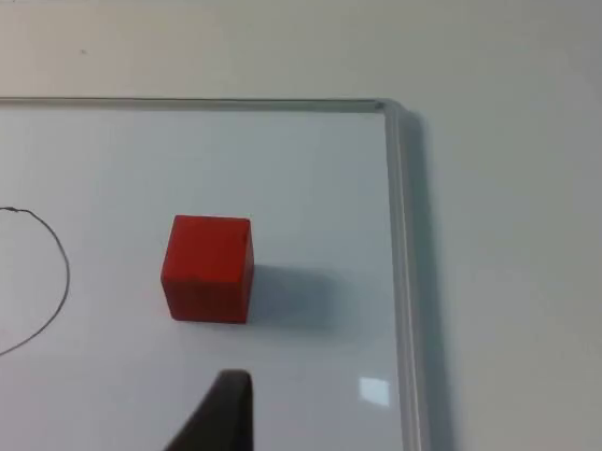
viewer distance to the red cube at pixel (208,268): 39.8 centimeters
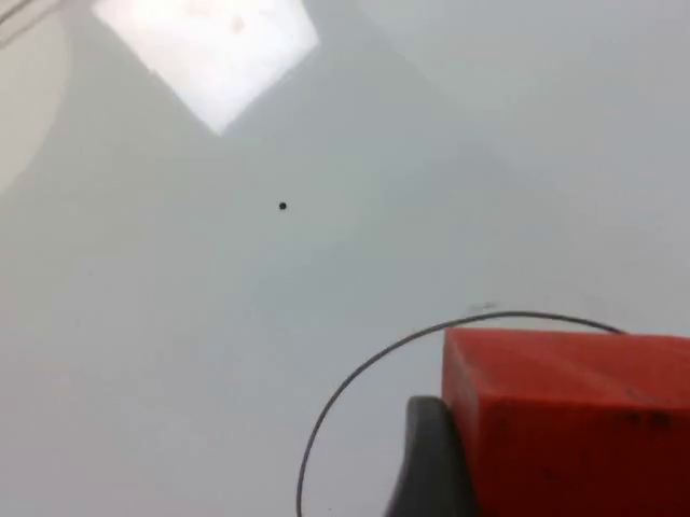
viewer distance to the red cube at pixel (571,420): 8.9 centimeters
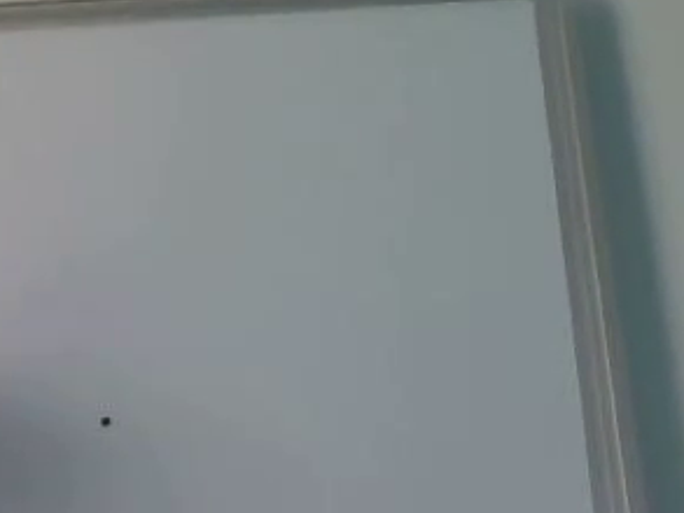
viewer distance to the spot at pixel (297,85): 54.9 centimeters
